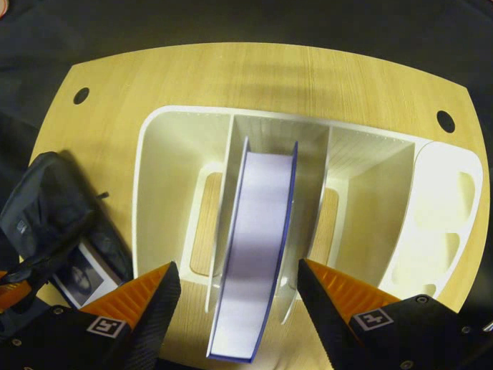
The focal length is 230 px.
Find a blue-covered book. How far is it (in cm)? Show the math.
Pixel: (255, 234)
Endpoints: (227, 245), (282, 255)
Size in the image = √((282 − 227)² + (255 − 245)²) = 56 px
Physical size ≈ 2.9 cm
Depth = focal length × physical size / size in the image = 230 × 2.9 / 56 = 11.9 cm
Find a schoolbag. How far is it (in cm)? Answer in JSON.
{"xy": [45, 206], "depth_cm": 34.5}
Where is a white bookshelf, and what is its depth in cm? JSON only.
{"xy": [171, 198], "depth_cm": 28.1}
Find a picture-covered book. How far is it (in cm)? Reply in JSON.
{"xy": [81, 278], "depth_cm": 33.2}
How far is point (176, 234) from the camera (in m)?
0.312
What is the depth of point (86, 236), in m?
0.358
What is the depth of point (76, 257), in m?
0.339
